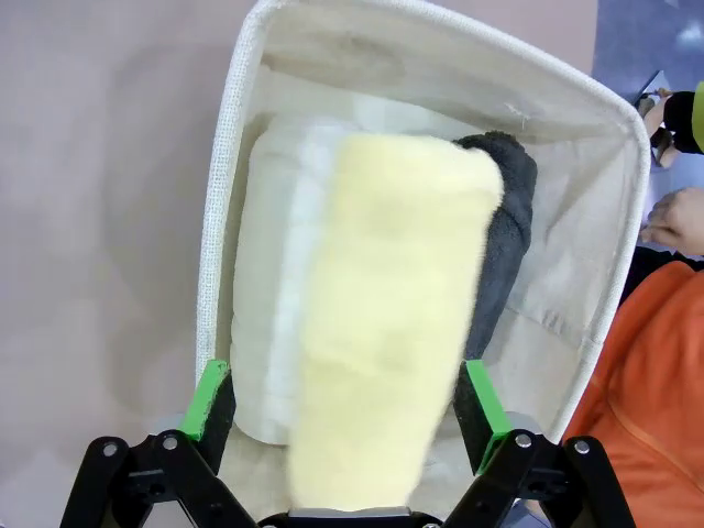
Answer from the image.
Input: Report the depth value at the grey towel at (501, 231).
(1) 9.4 inches (2) 2.2 inches (3) 1.1 inches (4) 4.6 inches
Output: (1) 9.4 inches
Input: Could you check if the white towel at (270, 287) is closer to the camera than 10 inches?
(1) No (2) Yes
Output: (2) Yes
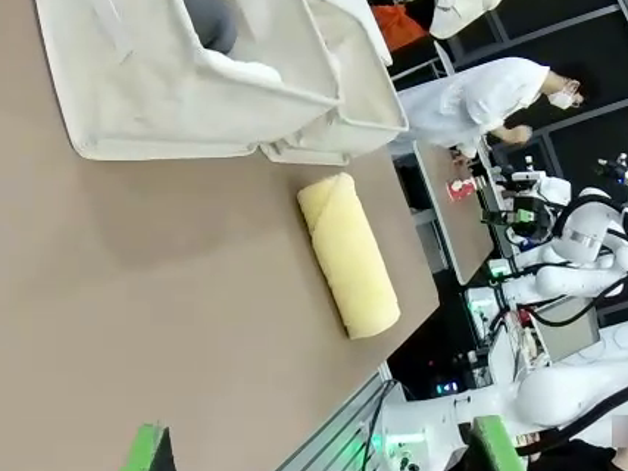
Input: Report the depth value at the pale yellow towel at (347, 253).
(1) 26.4 inches (2) 5.9 inches (3) 55.5 inches (4) 12.5 inches
Output: (1) 26.4 inches
Input: Could you check if the dark grey towel at (205, 6) is closer to the camera than 27 inches?
(1) No (2) Yes
Output: (2) Yes
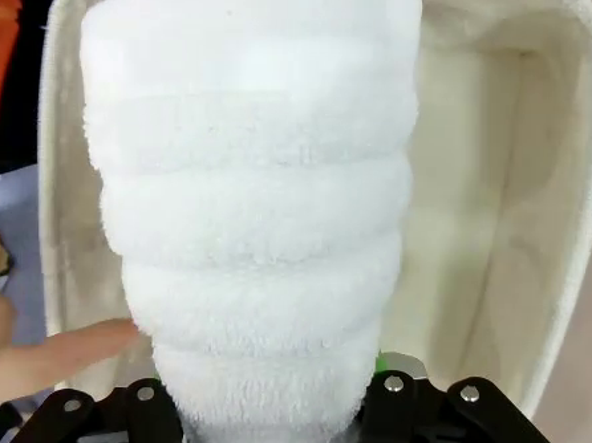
Input: Report the depth value at the white towel at (255, 200).
(1) 9.7 inches (2) 6.8 inches (3) 3.3 inches (4) 4.7 inches
Output: (3) 3.3 inches
Input: Could you check if the surface at (161, 240) is closer to the camera than 2 inches?
(1) No (2) Yes
Output: (1) No
